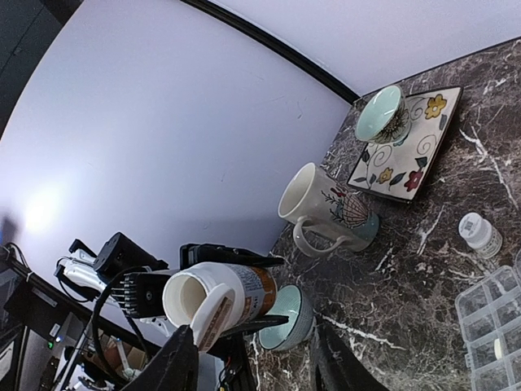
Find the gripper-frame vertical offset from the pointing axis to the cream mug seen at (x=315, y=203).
down 7.7 centimeters
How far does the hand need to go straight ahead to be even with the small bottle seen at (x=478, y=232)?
roughly 9.3 centimeters
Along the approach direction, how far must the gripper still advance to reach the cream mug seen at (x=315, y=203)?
roughly 26.1 centimeters
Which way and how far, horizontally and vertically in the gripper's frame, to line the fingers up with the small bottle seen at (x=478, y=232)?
right 19.5 centimeters, down 2.1 centimeters
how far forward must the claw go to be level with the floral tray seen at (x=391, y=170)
roughly 33.6 centimeters
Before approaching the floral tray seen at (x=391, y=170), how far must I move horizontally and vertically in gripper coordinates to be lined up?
right 22.7 centimeters, down 5.6 centimeters
